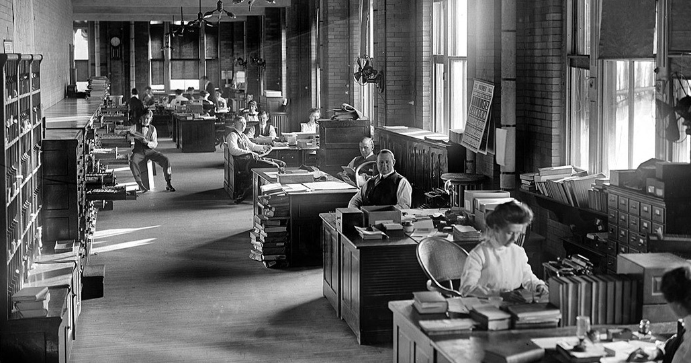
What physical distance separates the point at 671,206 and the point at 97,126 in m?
13.5

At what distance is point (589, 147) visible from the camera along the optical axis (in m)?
7.97

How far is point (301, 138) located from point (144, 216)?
3.69 metres

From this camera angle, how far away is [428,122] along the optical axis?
518 inches

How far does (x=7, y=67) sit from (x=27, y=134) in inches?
48.9

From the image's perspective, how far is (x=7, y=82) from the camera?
584cm

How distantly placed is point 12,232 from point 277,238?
14.6ft

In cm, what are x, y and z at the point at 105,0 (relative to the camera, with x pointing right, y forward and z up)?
(-657, 2427, 495)

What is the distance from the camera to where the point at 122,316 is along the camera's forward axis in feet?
26.9

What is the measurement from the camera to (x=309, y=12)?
21642mm

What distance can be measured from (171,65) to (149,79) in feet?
3.38

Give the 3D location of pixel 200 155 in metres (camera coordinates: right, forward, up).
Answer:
(-3.68, 22.46, 0.66)

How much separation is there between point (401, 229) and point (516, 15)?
273 centimetres

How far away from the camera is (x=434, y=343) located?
4526mm

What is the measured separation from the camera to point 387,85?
544 inches

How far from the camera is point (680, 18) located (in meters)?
6.26

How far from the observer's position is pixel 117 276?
32.3 ft

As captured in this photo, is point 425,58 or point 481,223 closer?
point 481,223

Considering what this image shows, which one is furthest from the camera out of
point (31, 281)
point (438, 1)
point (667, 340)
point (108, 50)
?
point (108, 50)

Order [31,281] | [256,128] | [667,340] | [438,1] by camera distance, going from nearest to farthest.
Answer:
[667,340]
[31,281]
[438,1]
[256,128]

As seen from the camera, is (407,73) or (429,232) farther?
(407,73)

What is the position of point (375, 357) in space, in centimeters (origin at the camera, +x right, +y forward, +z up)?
(24, 692, -138)

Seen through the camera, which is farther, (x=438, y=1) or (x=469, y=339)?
(x=438, y=1)
